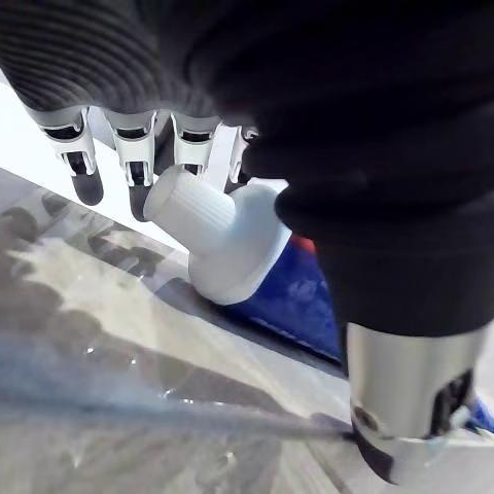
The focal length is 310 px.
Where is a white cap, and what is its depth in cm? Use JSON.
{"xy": [185, 206], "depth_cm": 10.6}
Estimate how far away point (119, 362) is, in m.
0.091
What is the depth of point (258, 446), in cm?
6.8
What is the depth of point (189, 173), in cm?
11.4
